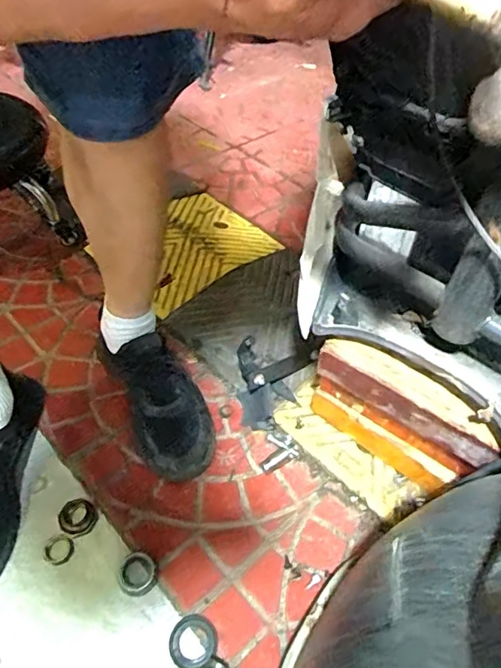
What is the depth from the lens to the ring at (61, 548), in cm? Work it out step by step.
Opposite edges: (59, 534), (59, 566)
Physical span across the view ≈ 3.6 cm
Span in the image = 566 − 534 = 32 px
Focal length ≈ 510 px
Distance = focal length × physical span / span in the image = 510 × 3.6 / 32 = 57.4 cm
